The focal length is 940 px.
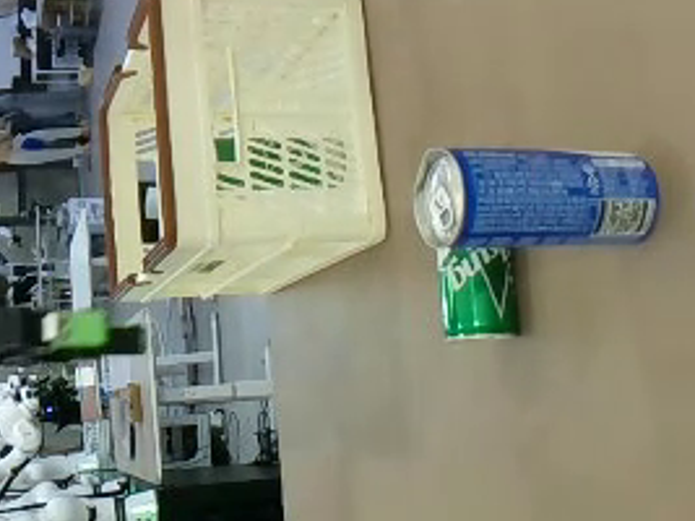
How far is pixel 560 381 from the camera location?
0.61 m

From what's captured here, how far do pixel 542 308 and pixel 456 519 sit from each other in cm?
21.2

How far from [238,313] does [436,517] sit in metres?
3.98

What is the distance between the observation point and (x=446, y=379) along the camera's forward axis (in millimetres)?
758

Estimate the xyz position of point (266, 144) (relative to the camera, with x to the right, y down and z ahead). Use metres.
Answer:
(-0.070, -0.103, 0.824)

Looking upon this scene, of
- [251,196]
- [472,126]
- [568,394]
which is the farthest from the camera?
[251,196]

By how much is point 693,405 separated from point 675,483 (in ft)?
0.16

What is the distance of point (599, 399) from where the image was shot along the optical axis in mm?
572

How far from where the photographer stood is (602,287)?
57.0cm

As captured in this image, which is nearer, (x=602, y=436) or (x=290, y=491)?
(x=602, y=436)

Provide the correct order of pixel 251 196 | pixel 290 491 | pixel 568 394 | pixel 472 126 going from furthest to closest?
1. pixel 290 491
2. pixel 251 196
3. pixel 472 126
4. pixel 568 394

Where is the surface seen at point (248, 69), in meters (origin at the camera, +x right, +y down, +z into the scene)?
(-0.085, -0.172, 0.826)

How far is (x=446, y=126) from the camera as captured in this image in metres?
0.75

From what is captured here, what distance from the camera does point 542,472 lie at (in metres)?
0.63

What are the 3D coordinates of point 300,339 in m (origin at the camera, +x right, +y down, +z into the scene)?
(-0.054, 0.092, 1.090)

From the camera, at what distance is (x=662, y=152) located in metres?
0.51

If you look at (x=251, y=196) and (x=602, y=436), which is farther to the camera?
(x=251, y=196)

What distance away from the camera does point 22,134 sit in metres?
5.34

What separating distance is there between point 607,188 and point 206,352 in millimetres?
4408

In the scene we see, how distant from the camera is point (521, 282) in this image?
65.6 centimetres

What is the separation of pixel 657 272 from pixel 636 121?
89mm

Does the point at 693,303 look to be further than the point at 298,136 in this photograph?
No

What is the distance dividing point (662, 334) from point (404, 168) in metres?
0.35
